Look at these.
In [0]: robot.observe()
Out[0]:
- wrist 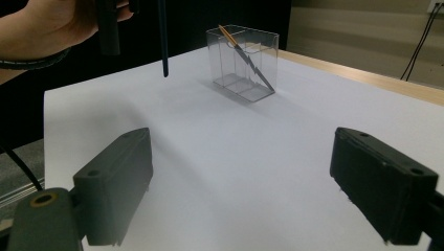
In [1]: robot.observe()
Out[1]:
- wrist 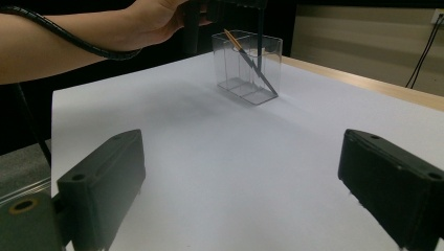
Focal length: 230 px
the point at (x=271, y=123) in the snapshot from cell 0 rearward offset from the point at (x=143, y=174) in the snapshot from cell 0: 24.6 cm
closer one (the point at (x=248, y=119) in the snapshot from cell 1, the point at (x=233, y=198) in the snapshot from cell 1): The point at (x=233, y=198) in the snapshot from cell 1
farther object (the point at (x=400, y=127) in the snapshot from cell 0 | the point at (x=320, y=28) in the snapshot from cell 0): The point at (x=320, y=28) in the snapshot from cell 0
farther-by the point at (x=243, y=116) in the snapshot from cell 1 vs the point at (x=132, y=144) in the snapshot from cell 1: 28.3 cm
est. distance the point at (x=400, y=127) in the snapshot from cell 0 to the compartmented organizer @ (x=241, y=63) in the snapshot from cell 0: 23.8 cm
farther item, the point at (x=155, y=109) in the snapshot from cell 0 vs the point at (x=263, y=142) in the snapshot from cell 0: The point at (x=155, y=109) in the snapshot from cell 0
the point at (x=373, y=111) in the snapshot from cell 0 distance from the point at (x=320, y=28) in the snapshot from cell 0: 135.0 cm
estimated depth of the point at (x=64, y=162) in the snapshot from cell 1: 30.5 cm
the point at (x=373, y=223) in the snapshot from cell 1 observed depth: 19.7 cm
